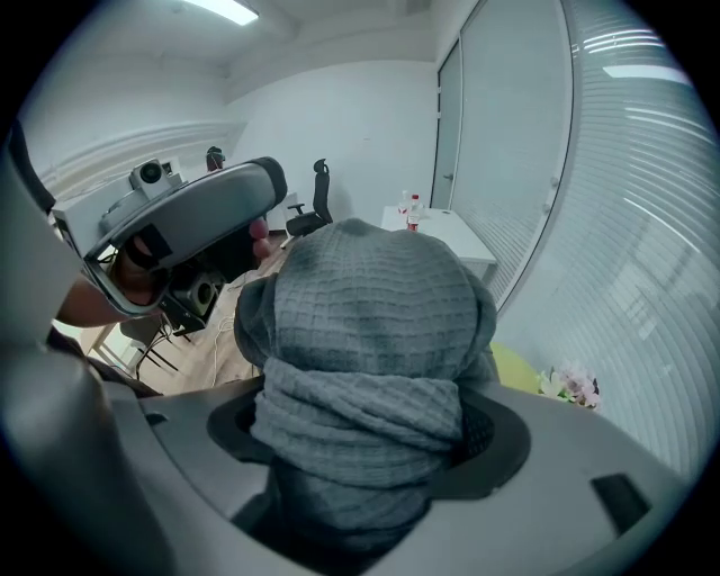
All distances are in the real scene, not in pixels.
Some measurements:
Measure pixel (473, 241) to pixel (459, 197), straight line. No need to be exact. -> About 0.6m.
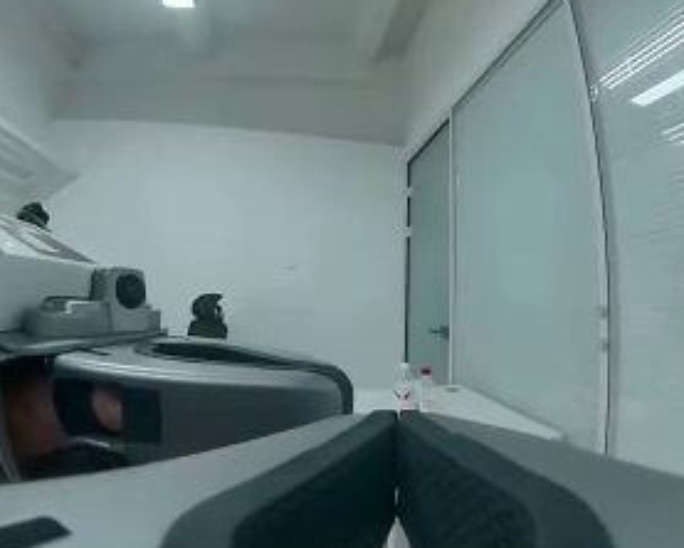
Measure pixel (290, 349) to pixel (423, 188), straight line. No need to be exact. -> About 1.6m.
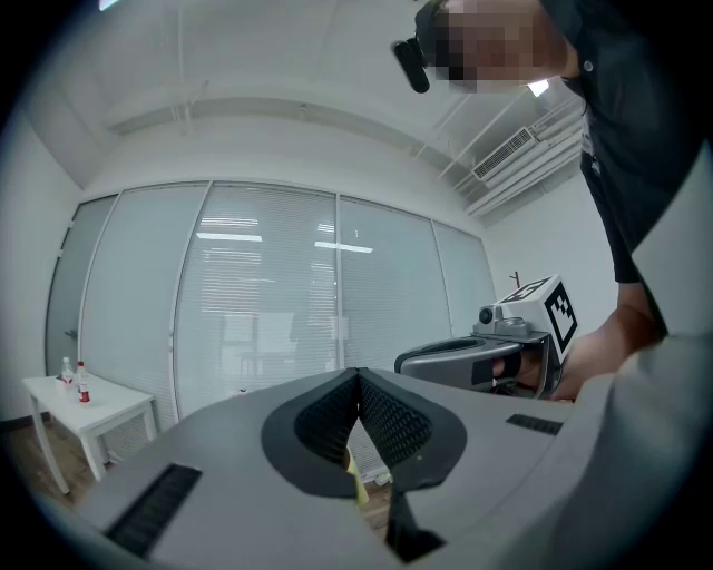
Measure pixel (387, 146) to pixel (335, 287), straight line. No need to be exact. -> About 2.1m.
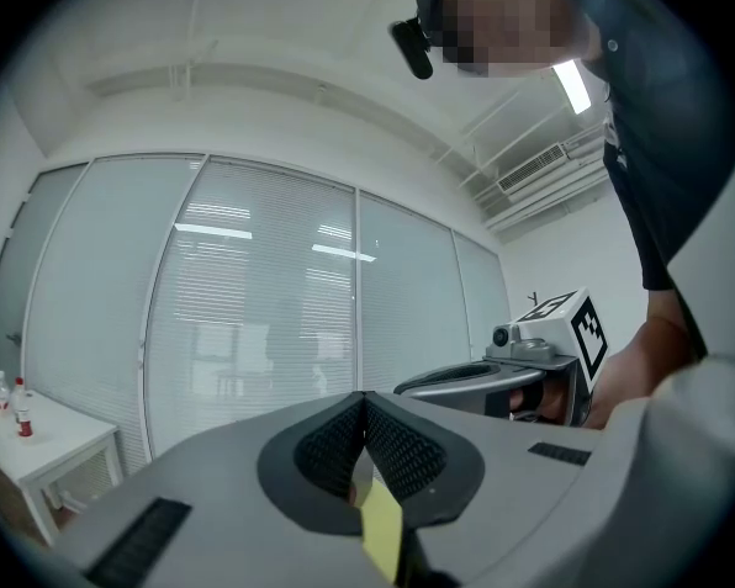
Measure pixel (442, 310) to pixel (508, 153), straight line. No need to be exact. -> About 2.5m.
